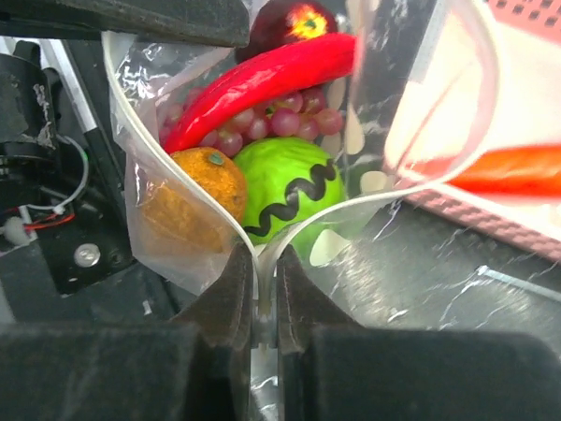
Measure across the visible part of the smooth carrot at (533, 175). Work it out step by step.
Physical size ≈ 4.0 cm
Edges: (533, 146), (533, 196)
Apparent size = 196 - 146 = 50 px
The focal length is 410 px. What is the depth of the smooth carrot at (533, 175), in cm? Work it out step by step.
Distance = focal length × physical size / apparent size = 410 × 4.0 / 50 = 32.8 cm
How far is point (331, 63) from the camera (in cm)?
20.5
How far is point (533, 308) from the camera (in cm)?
32.9
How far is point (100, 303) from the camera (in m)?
0.335
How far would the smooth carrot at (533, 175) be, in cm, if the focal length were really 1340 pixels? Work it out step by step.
Distance = focal length × physical size / apparent size = 1340 × 4.0 / 50 = 107.2 cm
